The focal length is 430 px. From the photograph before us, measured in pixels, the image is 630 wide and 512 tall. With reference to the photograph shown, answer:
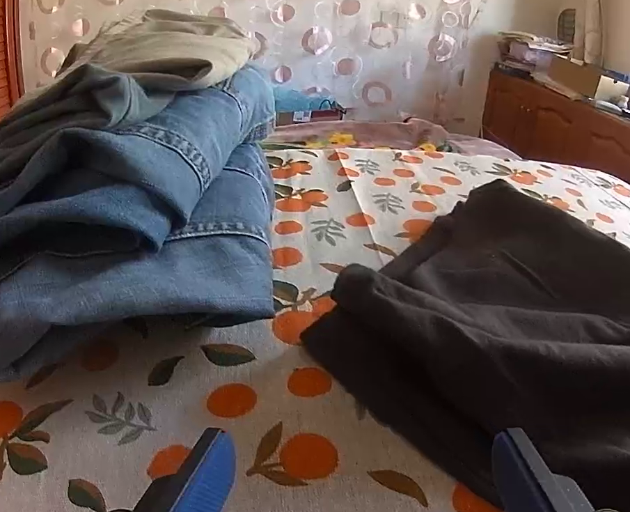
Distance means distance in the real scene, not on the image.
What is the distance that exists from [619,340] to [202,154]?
0.225 metres

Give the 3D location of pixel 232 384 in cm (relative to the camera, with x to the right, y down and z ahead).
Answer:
(-3.5, 5.2, 17.3)

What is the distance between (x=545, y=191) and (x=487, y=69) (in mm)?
1981

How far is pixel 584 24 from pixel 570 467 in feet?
7.475

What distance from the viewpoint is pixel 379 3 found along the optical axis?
178.1 cm

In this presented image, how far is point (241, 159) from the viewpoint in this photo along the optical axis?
26.7cm

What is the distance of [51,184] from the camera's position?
0.512 feet

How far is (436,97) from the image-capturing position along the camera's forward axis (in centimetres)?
204.0

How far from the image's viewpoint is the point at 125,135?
0.165 meters

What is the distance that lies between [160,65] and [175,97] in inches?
1.15

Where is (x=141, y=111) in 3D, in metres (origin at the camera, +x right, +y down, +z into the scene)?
(-0.075, -0.065, 0.171)

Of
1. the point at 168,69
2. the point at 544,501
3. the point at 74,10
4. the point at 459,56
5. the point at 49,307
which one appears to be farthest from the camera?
the point at 459,56

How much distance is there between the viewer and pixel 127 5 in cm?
156.6

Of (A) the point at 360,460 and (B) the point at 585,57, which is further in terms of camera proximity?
(B) the point at 585,57

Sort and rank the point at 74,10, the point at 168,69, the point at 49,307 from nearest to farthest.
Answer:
the point at 49,307 → the point at 168,69 → the point at 74,10

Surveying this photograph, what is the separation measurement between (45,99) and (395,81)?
6.712 ft

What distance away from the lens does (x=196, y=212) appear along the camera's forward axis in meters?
0.200

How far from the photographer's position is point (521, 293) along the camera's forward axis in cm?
21.8

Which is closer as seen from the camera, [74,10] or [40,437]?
[40,437]

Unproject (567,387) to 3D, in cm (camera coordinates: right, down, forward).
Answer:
(9.9, 4.9, 14.4)

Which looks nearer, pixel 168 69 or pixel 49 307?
pixel 49 307

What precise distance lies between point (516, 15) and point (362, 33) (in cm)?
84.8

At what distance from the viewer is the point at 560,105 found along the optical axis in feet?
5.192
